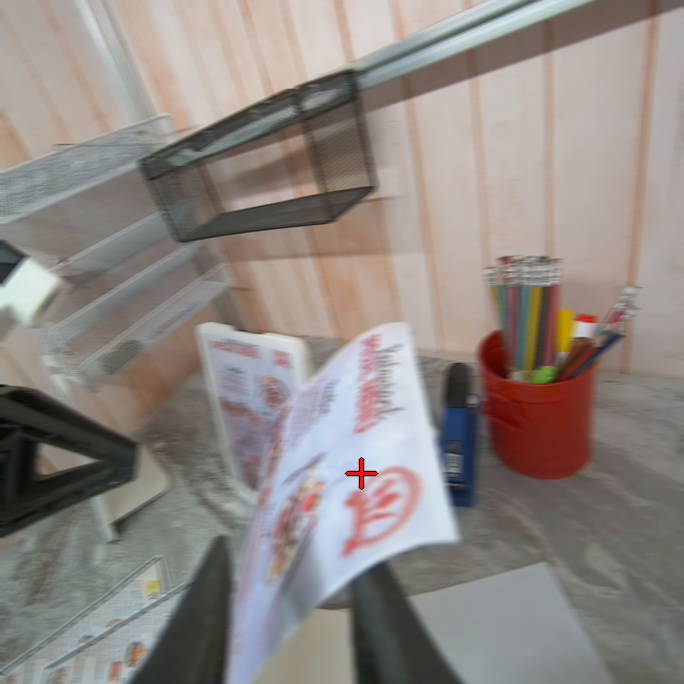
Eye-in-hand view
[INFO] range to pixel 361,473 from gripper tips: 25 mm
